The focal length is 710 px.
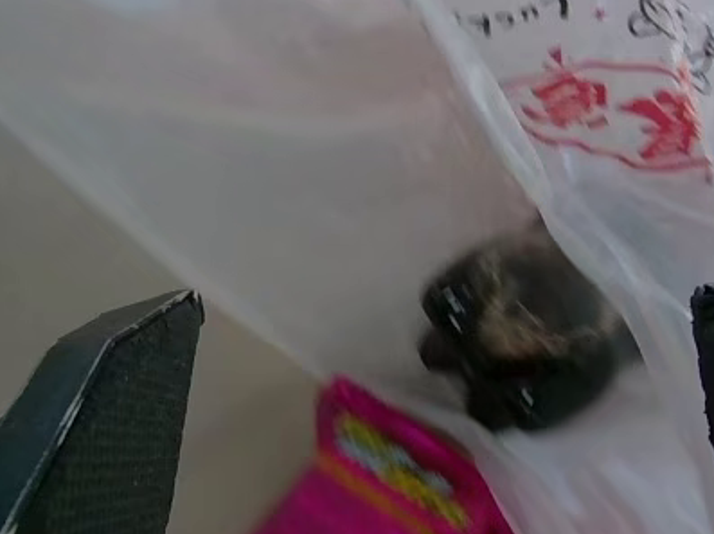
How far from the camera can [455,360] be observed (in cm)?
18.6

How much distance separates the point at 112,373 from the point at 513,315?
12.7 cm

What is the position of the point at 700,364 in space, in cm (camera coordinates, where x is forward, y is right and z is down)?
(9.7, 4.8, 1.3)

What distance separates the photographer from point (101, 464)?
6.9 cm

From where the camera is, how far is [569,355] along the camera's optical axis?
6.96 inches

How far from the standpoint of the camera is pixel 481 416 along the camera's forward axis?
18.0 centimetres

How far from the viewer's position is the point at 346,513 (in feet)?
0.545

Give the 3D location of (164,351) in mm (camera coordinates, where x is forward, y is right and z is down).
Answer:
(89, -24, 10)

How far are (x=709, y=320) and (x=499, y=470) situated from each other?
0.088 m

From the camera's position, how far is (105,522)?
0.069 metres

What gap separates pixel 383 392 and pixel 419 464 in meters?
0.025

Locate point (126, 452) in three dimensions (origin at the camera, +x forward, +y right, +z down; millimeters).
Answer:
(75, -24, 19)

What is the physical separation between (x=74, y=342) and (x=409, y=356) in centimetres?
12.8

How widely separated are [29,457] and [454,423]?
133 mm

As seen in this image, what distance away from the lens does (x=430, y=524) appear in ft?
0.536

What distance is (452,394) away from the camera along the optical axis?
0.188m

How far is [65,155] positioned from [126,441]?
0.192 meters

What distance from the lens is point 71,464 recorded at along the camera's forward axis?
63 millimetres
